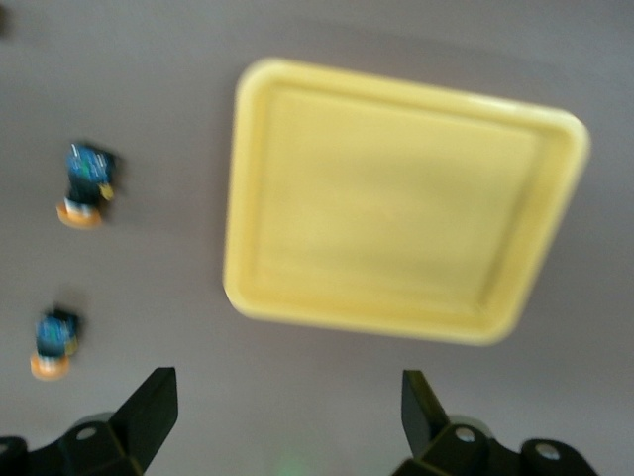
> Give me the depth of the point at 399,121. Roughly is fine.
0.38 m
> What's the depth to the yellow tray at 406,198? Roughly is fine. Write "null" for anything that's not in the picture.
0.41 m
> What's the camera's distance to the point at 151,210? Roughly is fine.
0.41 m
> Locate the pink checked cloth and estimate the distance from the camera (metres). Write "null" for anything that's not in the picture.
null
